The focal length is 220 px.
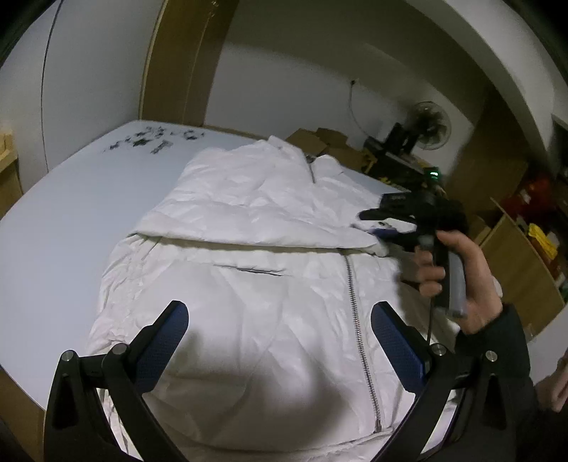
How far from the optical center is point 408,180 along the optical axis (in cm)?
154.4

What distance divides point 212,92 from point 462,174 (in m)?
2.64

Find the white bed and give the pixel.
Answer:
(53,213)

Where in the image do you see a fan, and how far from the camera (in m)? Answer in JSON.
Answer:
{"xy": [431, 126], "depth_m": 1.302}

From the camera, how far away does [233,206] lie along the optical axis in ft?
0.98

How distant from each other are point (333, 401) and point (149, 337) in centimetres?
18.1

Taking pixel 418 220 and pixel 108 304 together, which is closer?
pixel 108 304

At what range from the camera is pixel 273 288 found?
9.54 inches

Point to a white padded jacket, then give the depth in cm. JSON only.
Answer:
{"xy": [270, 284], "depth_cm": 24.5}

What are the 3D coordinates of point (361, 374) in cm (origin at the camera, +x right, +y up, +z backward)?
(8.9, -15.1, -19.5)

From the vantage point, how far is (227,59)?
1343 mm

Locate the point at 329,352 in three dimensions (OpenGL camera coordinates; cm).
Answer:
(5.2, -12.1, -20.6)

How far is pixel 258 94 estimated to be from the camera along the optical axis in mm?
1567

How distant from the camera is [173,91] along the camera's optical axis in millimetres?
840

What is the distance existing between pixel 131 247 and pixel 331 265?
0.863ft

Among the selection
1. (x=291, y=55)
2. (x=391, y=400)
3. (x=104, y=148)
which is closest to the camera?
(x=391, y=400)

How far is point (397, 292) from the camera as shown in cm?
29.9

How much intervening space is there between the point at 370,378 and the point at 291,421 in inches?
4.28

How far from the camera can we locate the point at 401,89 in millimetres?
1419
